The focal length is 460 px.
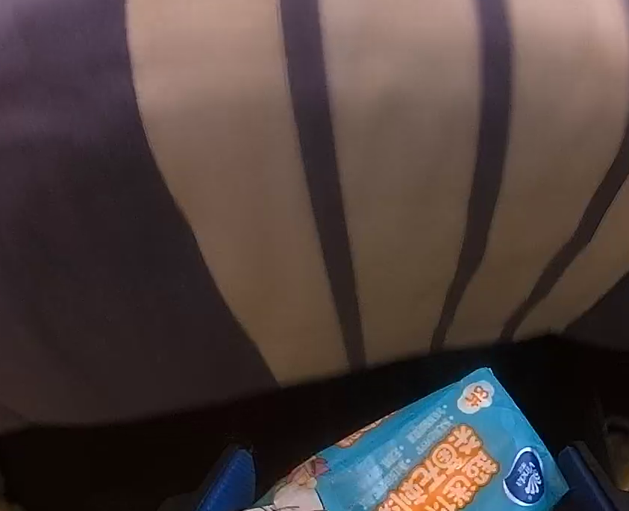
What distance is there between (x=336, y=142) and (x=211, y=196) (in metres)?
0.040

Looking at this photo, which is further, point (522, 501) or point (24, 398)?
point (24, 398)

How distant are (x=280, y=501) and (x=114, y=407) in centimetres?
19.1

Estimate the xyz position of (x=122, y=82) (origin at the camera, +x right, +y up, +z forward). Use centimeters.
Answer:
(-5.3, 4.8, 11.1)

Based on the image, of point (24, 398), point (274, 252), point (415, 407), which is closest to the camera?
point (415, 407)

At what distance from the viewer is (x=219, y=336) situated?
0.194m

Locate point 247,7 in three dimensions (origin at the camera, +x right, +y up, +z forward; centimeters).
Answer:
(-2.0, 6.4, 10.6)

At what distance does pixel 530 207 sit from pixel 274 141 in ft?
0.295

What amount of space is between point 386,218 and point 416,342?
0.384 ft

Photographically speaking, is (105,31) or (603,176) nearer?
(105,31)

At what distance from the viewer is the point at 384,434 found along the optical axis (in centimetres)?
9.9

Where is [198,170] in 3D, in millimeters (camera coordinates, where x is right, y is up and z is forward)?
(-34, 25, 128)

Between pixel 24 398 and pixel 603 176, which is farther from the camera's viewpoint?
pixel 24 398

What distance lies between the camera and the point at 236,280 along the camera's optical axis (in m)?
0.164

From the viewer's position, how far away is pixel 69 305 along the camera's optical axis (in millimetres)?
159

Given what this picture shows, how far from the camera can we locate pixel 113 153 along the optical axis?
12.1 centimetres

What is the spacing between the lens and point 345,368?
0.827ft

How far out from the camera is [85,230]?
5.36 inches

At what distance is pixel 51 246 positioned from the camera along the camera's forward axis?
0.137m

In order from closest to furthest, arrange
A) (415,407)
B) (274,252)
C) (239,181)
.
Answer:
(415,407)
(239,181)
(274,252)

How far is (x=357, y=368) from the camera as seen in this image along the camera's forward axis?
255mm

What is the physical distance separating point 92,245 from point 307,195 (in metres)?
0.073

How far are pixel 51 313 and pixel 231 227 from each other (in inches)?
3.34
